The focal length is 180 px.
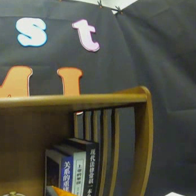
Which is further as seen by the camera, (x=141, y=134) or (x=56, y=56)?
(x=56, y=56)

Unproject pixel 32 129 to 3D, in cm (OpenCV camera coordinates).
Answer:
(-21.5, 12.2, 57.1)

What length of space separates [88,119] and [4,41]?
776 millimetres

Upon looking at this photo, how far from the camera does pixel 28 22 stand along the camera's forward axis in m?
1.038

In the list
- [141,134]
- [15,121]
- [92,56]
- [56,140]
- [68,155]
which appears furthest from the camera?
[92,56]

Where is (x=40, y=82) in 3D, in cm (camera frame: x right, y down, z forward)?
(-31.6, -10.2, 99.1)

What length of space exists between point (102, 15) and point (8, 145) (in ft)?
4.286

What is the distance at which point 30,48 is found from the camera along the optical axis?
3.295ft

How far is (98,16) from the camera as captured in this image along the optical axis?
1.343 meters

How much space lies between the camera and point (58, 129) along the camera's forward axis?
0.617 m

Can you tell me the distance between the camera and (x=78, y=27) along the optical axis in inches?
47.83

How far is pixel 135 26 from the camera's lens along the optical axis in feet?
4.696

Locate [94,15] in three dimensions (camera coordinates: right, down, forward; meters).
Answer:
(0.051, -0.712, 1.325)

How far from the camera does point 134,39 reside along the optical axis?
1412 millimetres

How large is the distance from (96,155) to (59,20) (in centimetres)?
105.0

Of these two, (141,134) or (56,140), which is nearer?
(141,134)

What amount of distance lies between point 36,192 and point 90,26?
1216 mm

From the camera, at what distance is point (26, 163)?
545mm

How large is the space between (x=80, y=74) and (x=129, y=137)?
549mm

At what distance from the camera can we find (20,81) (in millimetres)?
928

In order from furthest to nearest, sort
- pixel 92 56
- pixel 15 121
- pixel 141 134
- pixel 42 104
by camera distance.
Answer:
pixel 92 56 > pixel 15 121 > pixel 141 134 > pixel 42 104

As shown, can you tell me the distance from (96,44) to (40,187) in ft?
3.479
